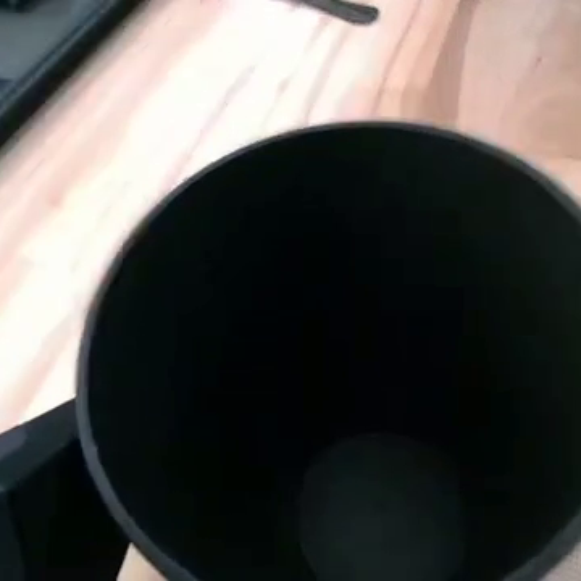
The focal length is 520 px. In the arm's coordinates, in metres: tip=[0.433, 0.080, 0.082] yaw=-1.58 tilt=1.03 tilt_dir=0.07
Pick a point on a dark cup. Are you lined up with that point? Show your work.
Dark cup: pixel (362, 386)
Where the gripper would land if it went straight down: (371, 496)
Error right in the image ~ 0.001 m
Error up in the image ~ 0.023 m
Image right, in the arm's axes = (cos(yaw), sin(yaw)) = (cos(-1.58), sin(-1.58)) = (-0.009, -1.000)
Image up, in the arm's axes = (-sin(yaw), cos(yaw)) = (1.000, -0.009)
Move = error right * image right + error up * image up = 0.001 * (-0.009, -1.000) + 0.023 * (1.000, -0.009) = (0.023, -0.001) m
Target = tip + move = (0.433, 0.080) + (0.023, -0.001) = (0.456, 0.079) m
Distance to move = sqrt(0.023**2 + (-0.001)**2) = 0.023 m
Lined up (within 0.02 m)? 0.023 >= 0.02, so no
